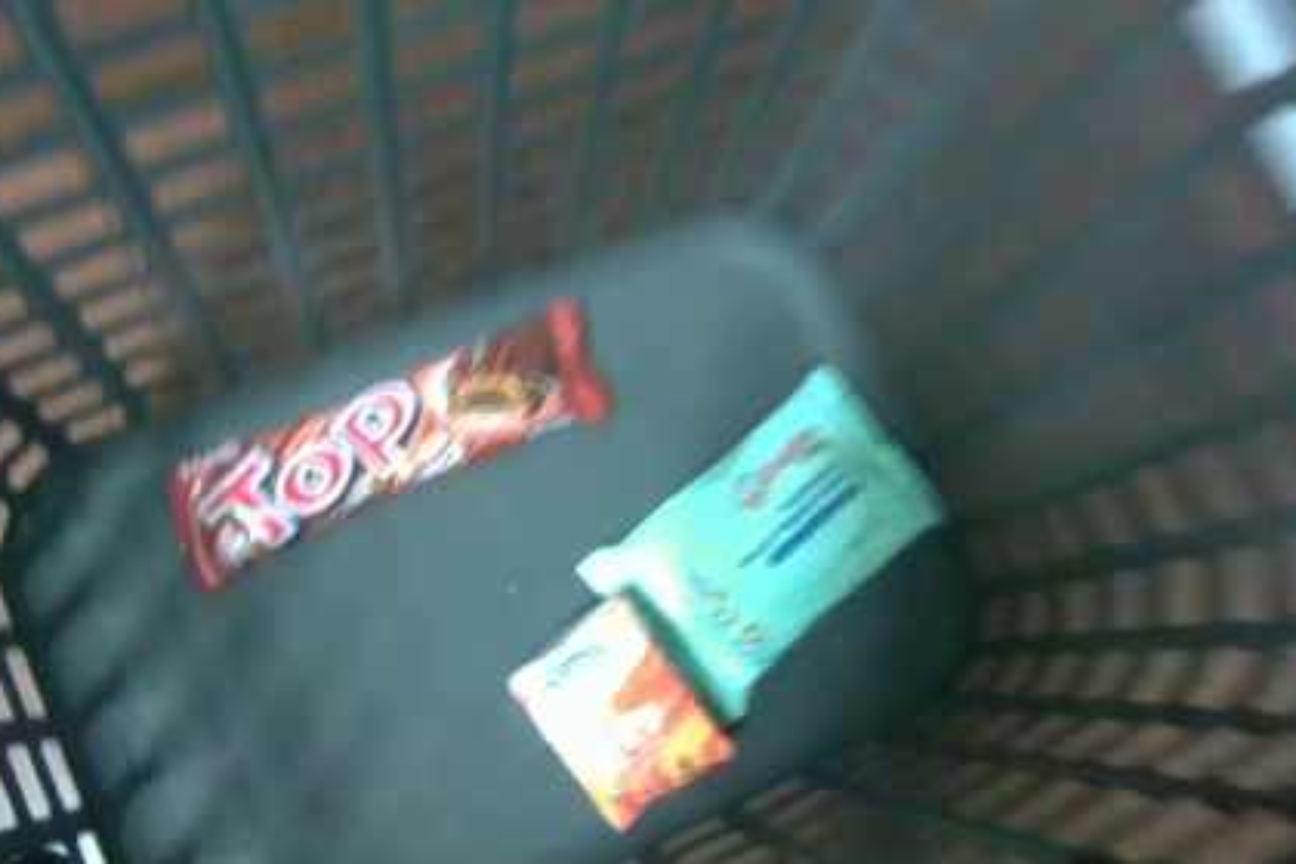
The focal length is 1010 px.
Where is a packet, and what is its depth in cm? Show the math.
Location: (788, 523)
Opposite edges: (670, 631), (896, 445)
Span in pixels = √((896 − 670)² + (631 − 445)²) = 293 px
Actual span ≈ 12.4 cm
Depth = focal length × actual span / span in pixels = 1010 × 12.4 / 293 = 42.7 cm
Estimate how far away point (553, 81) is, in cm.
30.3
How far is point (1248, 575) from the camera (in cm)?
29.6
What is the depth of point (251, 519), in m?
0.38
